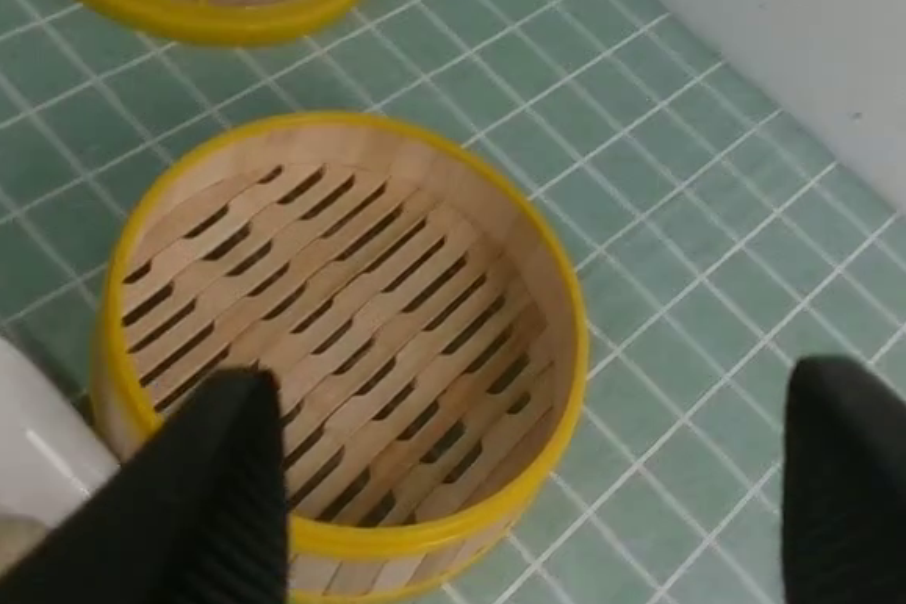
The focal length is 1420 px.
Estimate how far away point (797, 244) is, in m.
0.850
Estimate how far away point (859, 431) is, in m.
0.100
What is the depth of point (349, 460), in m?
0.635
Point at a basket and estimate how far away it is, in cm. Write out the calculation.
Pixel: (338, 257)
Opposite edges: (153, 185), (530, 500)
Apparent size = sqrt((530 - 153)^2 + (500 - 185)^2) = 491 px
Real size: about 22.2 cm
Depth = focal length * real size / apparent size = 1420 * 22.2 / 491 = 64.2 cm
